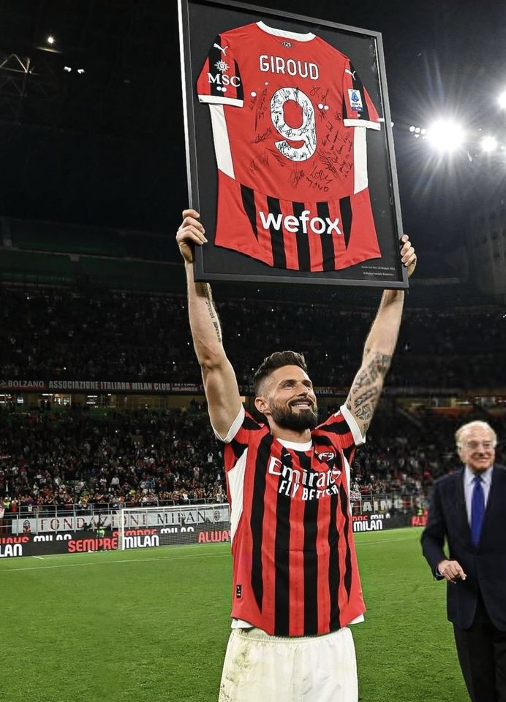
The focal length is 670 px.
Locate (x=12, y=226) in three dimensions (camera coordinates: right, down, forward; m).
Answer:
(-13.23, -6.82, 36.72)

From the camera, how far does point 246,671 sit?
8.30 ft

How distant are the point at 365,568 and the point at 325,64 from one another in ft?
40.9

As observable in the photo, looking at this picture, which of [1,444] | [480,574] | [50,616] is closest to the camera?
[480,574]

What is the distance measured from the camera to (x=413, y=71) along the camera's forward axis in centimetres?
2011

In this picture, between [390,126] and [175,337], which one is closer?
[390,126]

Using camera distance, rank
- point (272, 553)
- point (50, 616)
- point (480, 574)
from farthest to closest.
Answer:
point (50, 616) > point (480, 574) > point (272, 553)

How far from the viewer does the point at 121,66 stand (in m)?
20.0

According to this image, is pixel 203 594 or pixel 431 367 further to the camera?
pixel 431 367

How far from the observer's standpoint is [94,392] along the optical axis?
32878mm

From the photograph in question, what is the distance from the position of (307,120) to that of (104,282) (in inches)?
1427

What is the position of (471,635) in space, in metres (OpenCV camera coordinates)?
(1.32, 1.72, 3.99)

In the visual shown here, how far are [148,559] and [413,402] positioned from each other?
855 inches

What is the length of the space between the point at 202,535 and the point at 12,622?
13.5m

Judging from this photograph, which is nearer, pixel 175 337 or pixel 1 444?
pixel 1 444

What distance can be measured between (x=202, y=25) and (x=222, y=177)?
2.20ft

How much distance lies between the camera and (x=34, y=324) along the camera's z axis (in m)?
33.7

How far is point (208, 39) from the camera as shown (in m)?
2.76

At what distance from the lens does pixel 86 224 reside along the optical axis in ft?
124

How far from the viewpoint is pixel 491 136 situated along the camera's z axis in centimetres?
2477

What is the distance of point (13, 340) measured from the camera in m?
32.6

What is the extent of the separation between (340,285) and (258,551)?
113 centimetres

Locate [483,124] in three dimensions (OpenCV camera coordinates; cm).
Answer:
(825, -810, 2384)
